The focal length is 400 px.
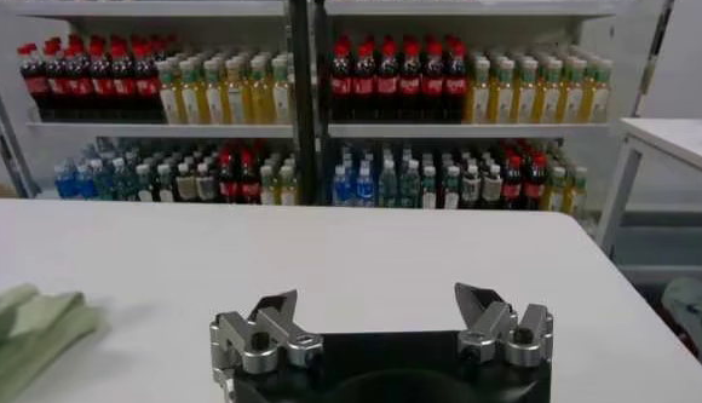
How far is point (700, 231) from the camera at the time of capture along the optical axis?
2.12 meters

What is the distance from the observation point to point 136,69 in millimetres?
1293

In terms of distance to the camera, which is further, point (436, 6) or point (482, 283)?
point (436, 6)

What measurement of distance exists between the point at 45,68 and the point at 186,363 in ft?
4.53

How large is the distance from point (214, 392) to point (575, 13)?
1322 millimetres

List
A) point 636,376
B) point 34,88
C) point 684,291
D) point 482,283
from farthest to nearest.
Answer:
point 34,88 > point 684,291 > point 482,283 > point 636,376

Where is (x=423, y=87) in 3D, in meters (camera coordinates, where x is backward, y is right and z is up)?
(-1.253, 0.226, 0.355)

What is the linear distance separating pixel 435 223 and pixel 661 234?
222.8cm

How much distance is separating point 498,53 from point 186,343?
1.31 m

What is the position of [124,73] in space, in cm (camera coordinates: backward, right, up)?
(-129.7, -71.3, 40.3)

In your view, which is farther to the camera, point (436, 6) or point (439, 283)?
point (436, 6)

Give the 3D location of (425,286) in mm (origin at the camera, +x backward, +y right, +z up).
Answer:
(-433, 82, -93)

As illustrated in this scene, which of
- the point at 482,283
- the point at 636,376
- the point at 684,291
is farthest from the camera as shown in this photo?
the point at 684,291

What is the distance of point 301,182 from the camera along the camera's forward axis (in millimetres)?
1336

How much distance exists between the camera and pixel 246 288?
43.4 centimetres

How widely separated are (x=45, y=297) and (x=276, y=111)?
965 mm

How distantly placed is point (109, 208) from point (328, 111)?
2.612ft

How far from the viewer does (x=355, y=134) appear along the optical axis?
129.4cm

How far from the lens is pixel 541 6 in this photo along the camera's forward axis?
1.13 metres

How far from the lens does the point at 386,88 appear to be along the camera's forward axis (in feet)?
4.14

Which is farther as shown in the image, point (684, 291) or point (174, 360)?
point (684, 291)

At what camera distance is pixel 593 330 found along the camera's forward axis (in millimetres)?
366

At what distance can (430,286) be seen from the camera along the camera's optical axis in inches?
17.05
